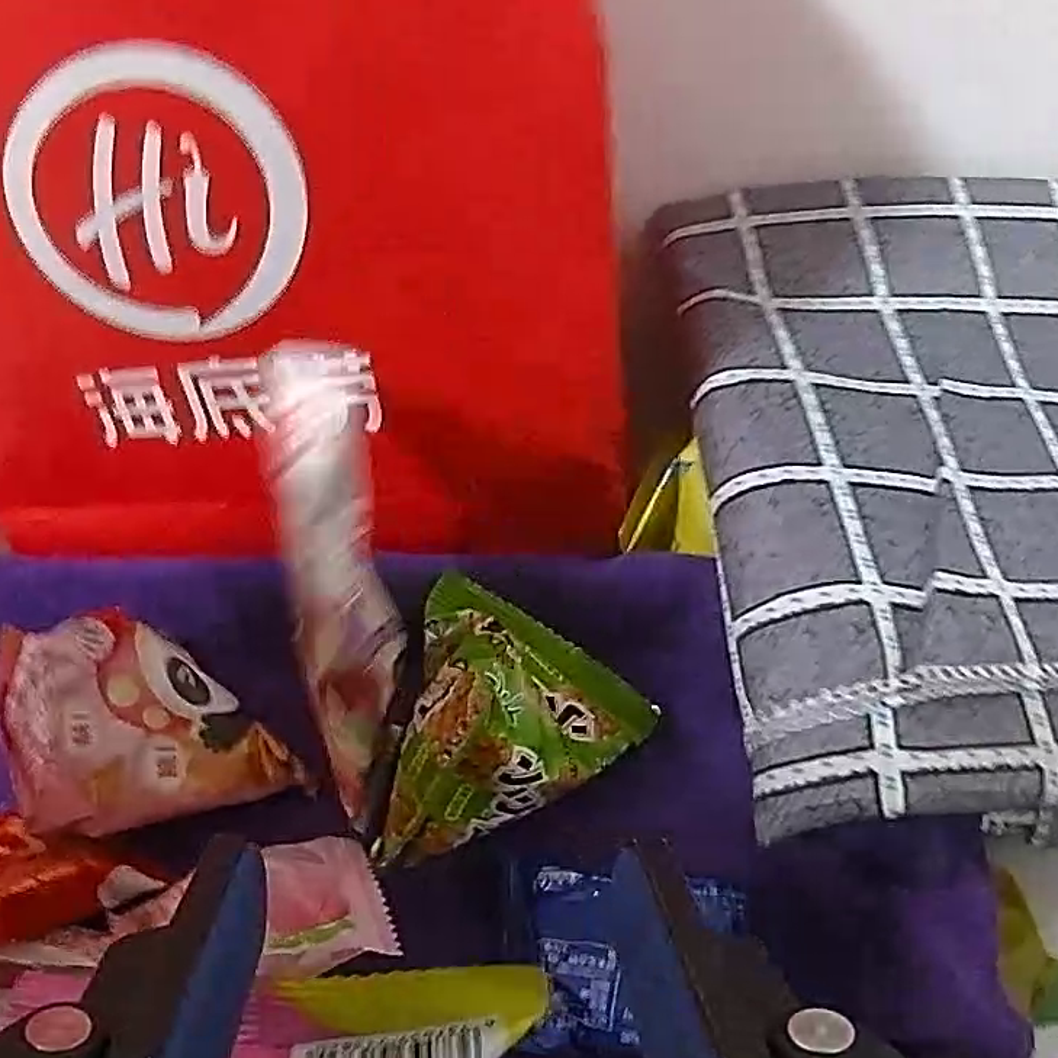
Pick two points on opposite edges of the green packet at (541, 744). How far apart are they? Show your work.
True size ≈ 5.7 cm
Edge pixels: (409, 717), (615, 760)
Size in pixels = sqrt((615 - 409)^2 + (760 - 717)^2) = 210 px
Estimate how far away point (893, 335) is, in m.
0.255
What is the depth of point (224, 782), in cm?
24.1
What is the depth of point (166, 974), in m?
0.084
